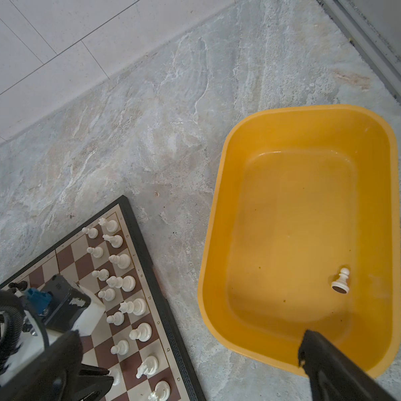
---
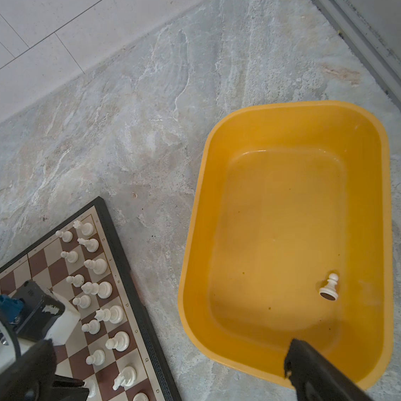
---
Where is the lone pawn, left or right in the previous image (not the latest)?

Right.

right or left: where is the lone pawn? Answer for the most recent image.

Right.

